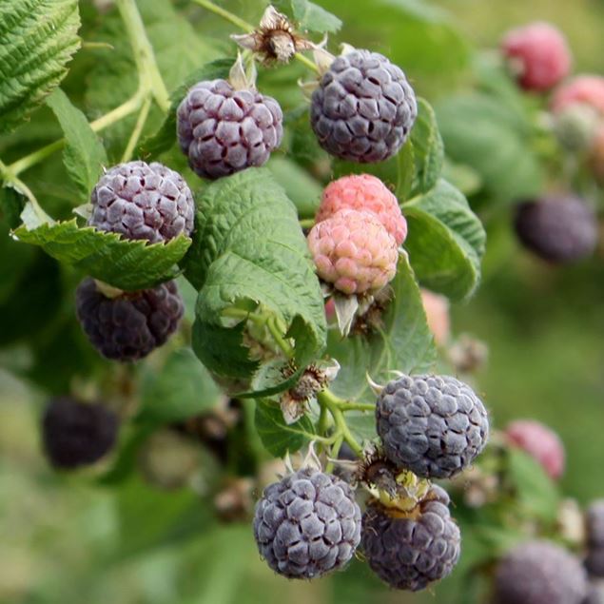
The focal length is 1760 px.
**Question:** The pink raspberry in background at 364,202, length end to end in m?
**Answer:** About 0.012 m.

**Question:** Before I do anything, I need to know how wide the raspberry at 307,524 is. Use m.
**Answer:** About 0.014 m.

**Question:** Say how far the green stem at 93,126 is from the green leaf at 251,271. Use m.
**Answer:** About 0.041 m.

